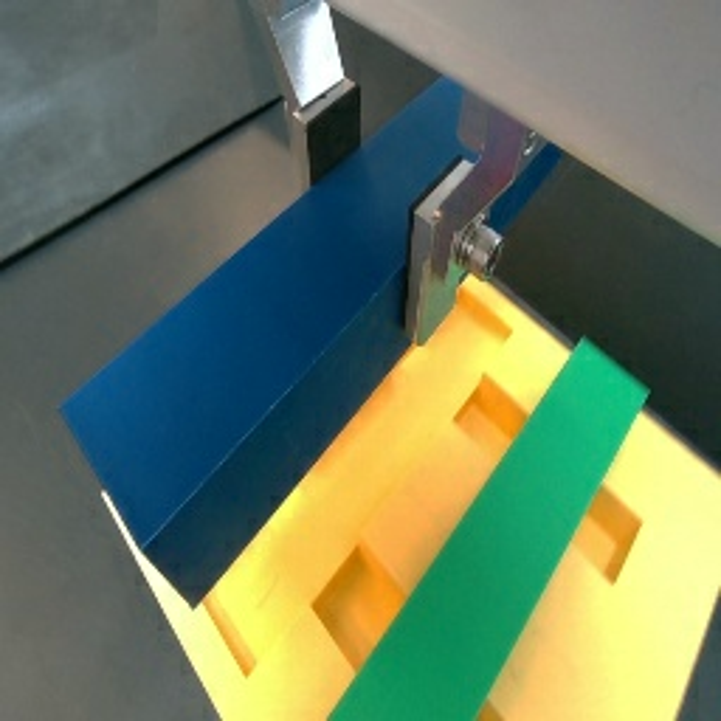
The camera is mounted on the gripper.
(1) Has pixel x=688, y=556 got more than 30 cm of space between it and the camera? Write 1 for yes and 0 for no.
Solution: 0
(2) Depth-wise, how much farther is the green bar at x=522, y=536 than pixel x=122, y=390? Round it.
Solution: 8 cm
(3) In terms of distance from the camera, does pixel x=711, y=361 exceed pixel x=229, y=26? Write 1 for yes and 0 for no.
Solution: 0
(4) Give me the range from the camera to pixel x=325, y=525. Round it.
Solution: 22 cm
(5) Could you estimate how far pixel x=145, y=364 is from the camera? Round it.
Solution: 10 cm
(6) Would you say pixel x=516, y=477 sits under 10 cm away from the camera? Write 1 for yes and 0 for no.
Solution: 0
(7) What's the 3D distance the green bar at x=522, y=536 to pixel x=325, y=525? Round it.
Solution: 9 cm
